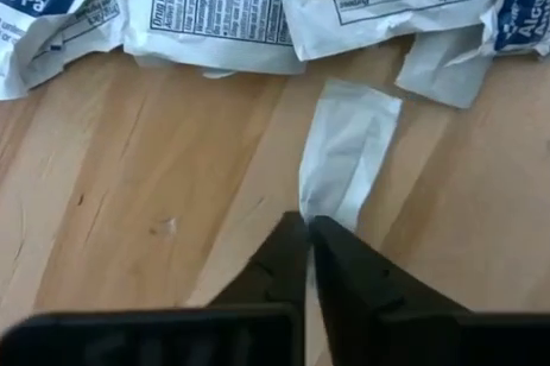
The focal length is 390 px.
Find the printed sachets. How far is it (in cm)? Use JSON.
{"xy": [212, 6], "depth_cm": 8.4}
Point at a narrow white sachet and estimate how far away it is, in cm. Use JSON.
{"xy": [341, 161], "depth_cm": 10.3}
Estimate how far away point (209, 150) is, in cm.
10.4
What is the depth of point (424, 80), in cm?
9.6
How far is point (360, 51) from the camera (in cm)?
9.7
